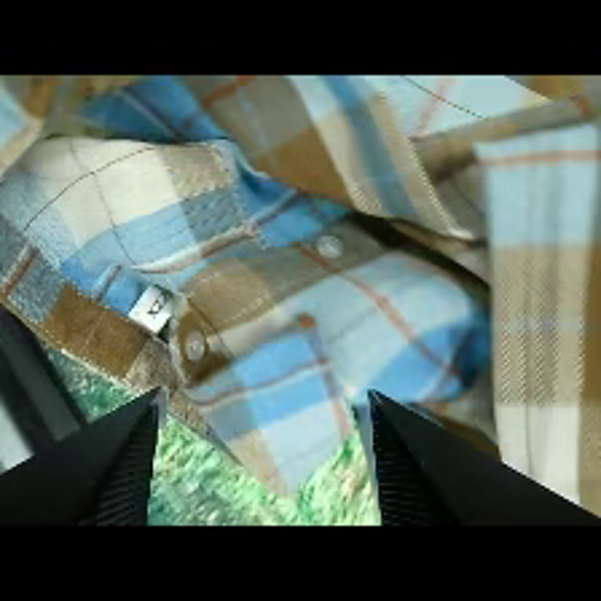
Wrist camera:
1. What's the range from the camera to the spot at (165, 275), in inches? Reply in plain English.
The range from the camera to the spot at (165, 275) is 10.7 inches.
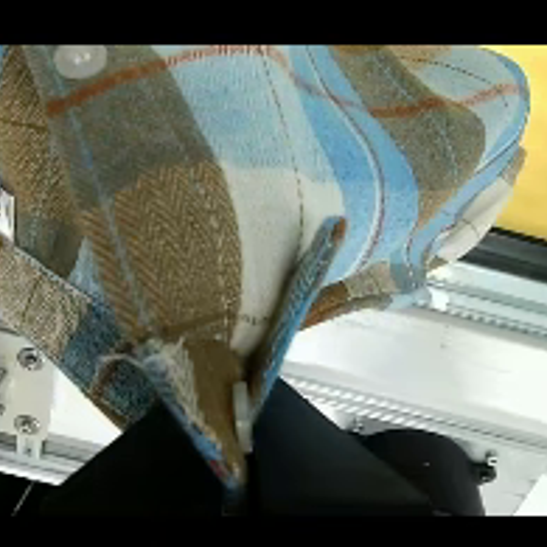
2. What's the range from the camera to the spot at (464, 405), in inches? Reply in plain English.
The range from the camera to the spot at (464, 405) is 18.6 inches.
